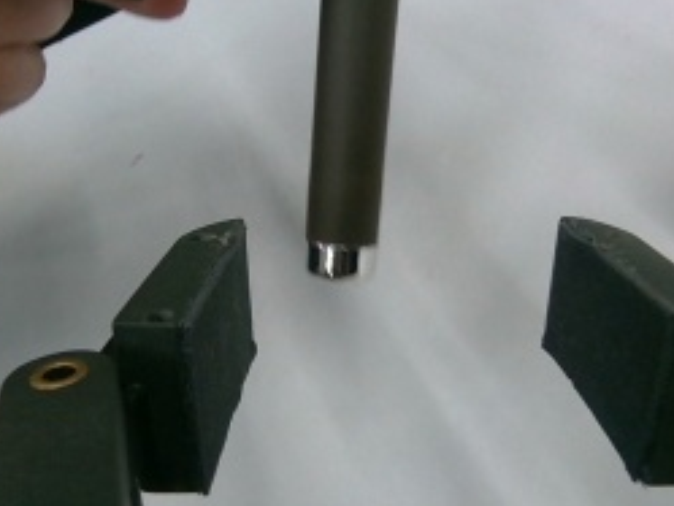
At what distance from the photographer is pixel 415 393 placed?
0.620 ft

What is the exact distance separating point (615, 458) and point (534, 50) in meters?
0.191

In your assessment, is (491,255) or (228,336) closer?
(228,336)

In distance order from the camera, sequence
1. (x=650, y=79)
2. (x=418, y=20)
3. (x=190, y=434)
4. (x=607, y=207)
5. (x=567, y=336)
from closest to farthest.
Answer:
(x=190, y=434), (x=567, y=336), (x=607, y=207), (x=650, y=79), (x=418, y=20)

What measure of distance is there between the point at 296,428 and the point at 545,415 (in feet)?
0.260

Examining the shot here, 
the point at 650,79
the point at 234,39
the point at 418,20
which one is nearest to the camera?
the point at 650,79

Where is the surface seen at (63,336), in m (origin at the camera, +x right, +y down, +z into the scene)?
(-0.112, 0.035, 0.244)

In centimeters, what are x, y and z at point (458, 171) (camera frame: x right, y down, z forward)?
(5.0, -3.3, 24.1)

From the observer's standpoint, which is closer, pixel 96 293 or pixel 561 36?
pixel 96 293

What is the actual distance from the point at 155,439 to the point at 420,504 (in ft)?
0.372

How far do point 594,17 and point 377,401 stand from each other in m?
0.212

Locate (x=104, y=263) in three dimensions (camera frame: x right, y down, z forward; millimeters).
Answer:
(-102, 5, 263)

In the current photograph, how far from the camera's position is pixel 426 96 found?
27.5 centimetres

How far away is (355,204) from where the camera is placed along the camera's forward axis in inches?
5.56

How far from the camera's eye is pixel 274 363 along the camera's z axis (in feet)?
0.689

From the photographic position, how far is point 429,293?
0.691 ft

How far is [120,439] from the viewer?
0.204ft

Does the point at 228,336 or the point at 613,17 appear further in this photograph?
the point at 613,17

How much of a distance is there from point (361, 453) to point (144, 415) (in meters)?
0.118

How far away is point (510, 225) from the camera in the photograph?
218 millimetres

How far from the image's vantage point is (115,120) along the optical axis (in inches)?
12.81

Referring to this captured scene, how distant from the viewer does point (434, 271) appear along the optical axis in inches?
8.47

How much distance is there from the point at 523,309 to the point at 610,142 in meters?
0.084
